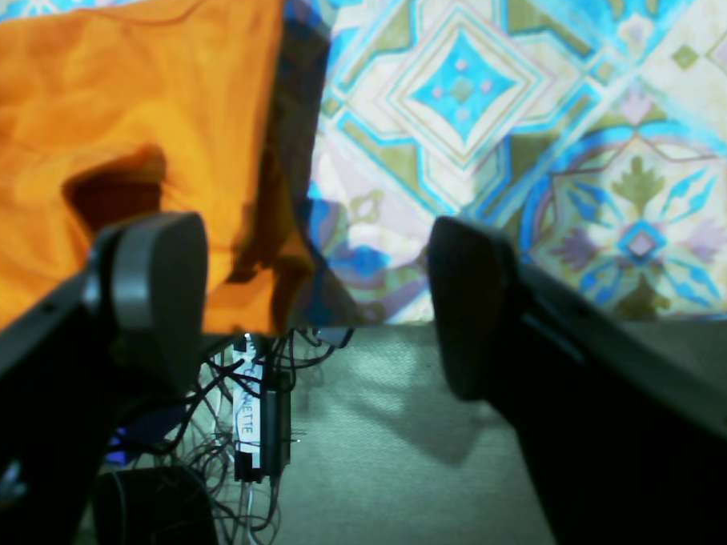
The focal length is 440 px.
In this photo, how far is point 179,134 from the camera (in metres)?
0.161

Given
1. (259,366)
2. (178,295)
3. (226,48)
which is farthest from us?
(259,366)

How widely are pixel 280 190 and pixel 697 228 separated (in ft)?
0.519

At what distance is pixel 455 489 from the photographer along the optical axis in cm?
99.8

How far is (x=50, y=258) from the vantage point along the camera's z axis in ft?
0.516

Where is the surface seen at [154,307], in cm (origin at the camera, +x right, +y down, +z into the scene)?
(-3.7, 0.6, 7.3)

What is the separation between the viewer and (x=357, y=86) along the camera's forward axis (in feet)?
0.592

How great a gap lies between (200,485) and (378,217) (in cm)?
96.7

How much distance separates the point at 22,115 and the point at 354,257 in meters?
0.148

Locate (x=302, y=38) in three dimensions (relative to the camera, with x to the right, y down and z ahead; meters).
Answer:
(-0.026, -0.097, 0.180)

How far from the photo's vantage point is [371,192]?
0.599 feet

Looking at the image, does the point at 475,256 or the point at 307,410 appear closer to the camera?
the point at 475,256

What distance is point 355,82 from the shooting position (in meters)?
0.180

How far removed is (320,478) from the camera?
1003 mm

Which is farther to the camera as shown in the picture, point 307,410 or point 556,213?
point 307,410

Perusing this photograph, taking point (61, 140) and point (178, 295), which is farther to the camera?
point (61, 140)

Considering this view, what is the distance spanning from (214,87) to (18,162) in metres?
0.090

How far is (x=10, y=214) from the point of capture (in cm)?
15.5

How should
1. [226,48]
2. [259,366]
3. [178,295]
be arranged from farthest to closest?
[259,366] → [226,48] → [178,295]

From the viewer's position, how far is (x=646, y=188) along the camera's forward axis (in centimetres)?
17.9

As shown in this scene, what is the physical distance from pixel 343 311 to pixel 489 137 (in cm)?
9.1

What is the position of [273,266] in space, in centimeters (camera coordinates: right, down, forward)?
(-3.6, -0.2, 17.3)

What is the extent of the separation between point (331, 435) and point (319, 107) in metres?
0.927
